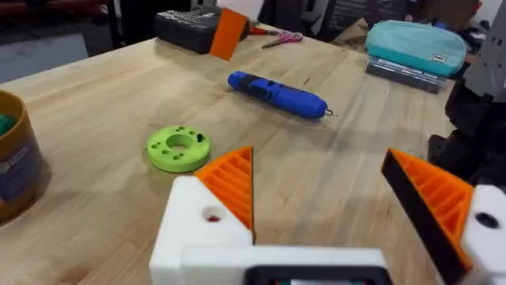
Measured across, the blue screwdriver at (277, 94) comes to 4.4 cm.
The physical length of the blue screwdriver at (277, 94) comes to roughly 21.8 cm.
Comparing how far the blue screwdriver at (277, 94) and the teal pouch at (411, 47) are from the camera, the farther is the teal pouch.
